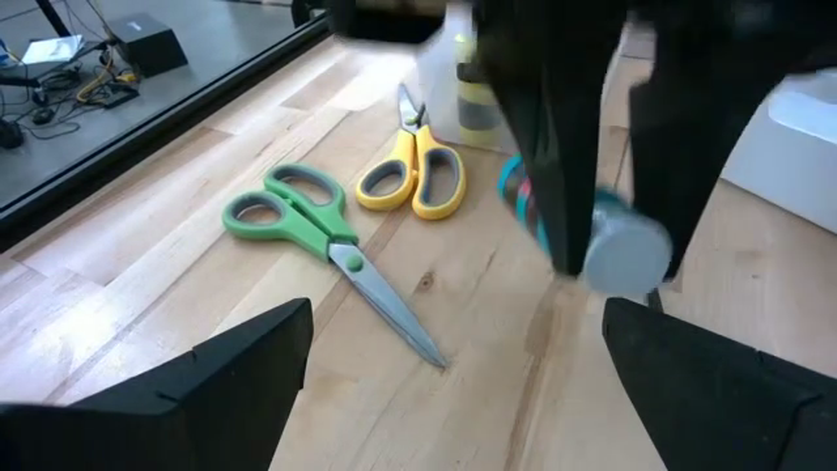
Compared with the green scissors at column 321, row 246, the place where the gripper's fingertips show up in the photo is lower.
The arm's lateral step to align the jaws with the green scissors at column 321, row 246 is 7 cm to the left.
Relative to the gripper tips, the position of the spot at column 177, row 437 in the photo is lower.
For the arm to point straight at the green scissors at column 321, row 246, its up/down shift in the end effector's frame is 4 cm down.
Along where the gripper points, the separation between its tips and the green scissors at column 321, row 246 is 15 cm.
